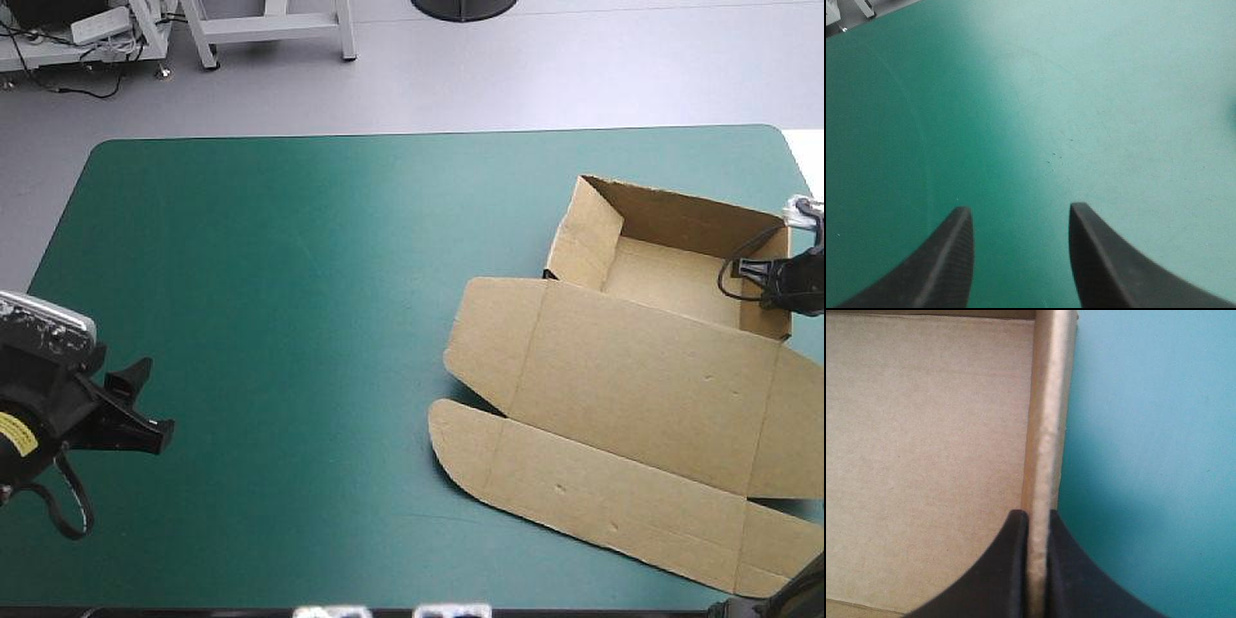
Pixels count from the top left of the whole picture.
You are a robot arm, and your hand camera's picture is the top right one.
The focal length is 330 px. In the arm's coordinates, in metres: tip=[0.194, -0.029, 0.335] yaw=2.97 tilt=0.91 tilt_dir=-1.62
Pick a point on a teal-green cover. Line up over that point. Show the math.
Teal-green cover: pixel (1094, 90)
Going straight down, the gripper lands at: (1061, 301)
Gap right in the image ≈ 0.067 m
Gap up in the image ≈ 0.257 m
Image right, in the arm's axes = (cos(yaw), sin(yaw)) = (cos(2.97), sin(2.97)) = (-0.985, 0.171)
Image up, in the arm's axes = (-sin(yaw), cos(yaw)) = (-0.171, -0.985)
Move = gap right · image right + gap up · image up = 0.067 · (-0.985, 0.171) + 0.257 · (-0.171, -0.985) = (-0.110, -0.242) m
Goal = tip + move = (0.194, -0.029) + (-0.110, -0.242) = (0.084, -0.271) m
Length of the move = √((-0.110)² + (-0.242)²) = 0.266 m
Lined up already (within 0.02 m)? 0.266 ≥ 0.02, so no
